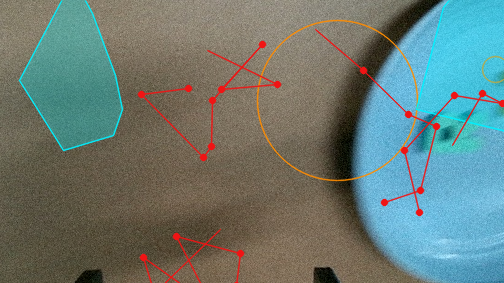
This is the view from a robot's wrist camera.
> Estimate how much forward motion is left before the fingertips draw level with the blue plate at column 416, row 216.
71 mm
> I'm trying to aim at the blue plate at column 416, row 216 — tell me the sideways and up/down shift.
right by 133 mm and up by 2 mm
